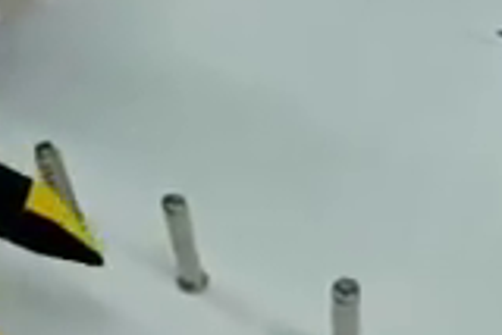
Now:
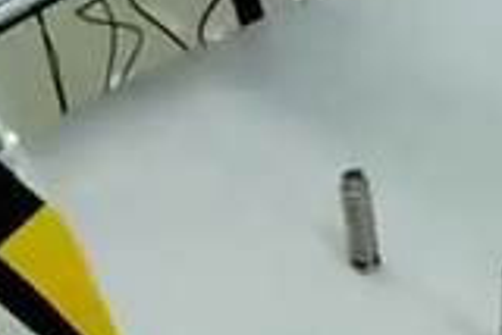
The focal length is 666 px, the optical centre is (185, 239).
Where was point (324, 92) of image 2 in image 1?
[41, 84]
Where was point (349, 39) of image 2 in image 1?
[66, 34]
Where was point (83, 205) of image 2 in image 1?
out of view
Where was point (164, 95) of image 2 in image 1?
out of view
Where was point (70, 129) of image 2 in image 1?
out of view
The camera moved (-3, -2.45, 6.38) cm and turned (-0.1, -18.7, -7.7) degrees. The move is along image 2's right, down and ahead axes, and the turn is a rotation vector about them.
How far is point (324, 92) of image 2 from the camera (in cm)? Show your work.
In image 1: (41, 84)
Lens distortion: too large to triangulate
Estimated depth ≈ 50.1 cm
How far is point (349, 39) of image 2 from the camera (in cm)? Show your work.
In image 1: (66, 34)
Lens distortion: too large to triangulate
Estimated depth ≈ 56.3 cm
